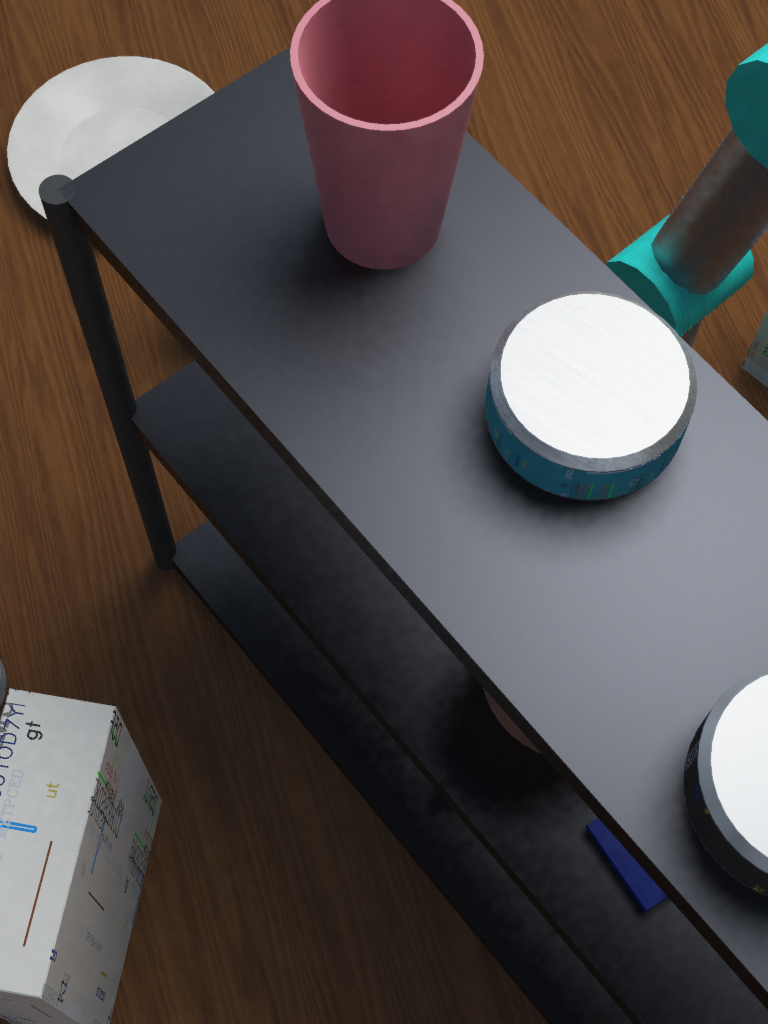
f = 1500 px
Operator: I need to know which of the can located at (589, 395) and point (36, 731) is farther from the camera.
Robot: point (36, 731)
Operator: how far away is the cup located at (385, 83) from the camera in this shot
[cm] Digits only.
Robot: 64.4
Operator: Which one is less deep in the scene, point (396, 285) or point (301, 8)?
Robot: point (396, 285)
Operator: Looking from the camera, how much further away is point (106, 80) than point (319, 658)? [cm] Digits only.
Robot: 21.3
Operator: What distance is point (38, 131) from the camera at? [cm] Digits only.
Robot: 122.6
